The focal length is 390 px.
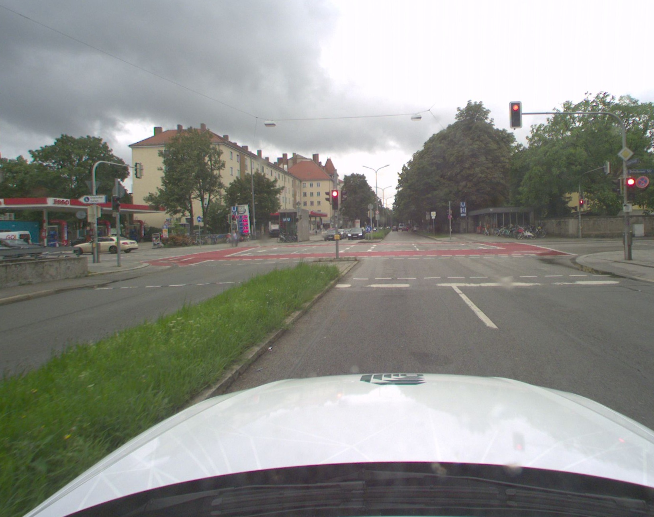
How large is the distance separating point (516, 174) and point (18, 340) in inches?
1851

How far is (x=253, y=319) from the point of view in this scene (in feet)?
17.3

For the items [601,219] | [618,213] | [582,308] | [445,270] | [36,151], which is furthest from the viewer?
[36,151]

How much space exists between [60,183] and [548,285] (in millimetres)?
80180

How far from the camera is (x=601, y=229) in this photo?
99.0 ft

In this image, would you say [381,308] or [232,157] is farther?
[232,157]

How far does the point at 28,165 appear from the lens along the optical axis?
83.0 m

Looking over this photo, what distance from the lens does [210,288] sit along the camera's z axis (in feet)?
36.6

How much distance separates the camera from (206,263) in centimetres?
2060

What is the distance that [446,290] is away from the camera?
8.68m

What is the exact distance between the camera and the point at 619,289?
7.85 metres

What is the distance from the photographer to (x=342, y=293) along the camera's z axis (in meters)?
8.94

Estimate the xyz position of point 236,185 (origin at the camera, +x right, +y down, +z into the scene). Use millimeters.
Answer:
(-12964, -10991, 60574)

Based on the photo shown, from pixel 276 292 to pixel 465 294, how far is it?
13.1ft

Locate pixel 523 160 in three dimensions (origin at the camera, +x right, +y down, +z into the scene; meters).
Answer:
(18.75, -9.11, 33.50)

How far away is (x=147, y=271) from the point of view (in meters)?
17.5

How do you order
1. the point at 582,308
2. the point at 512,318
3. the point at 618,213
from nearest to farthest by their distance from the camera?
the point at 512,318
the point at 582,308
the point at 618,213

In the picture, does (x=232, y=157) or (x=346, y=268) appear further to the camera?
(x=232, y=157)

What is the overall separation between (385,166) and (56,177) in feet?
182

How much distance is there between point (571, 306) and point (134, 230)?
66.7 m

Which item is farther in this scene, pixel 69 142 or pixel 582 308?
pixel 69 142

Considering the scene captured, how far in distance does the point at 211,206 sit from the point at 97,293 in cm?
5346

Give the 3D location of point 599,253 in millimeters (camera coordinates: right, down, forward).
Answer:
(12856, -190, 16377)
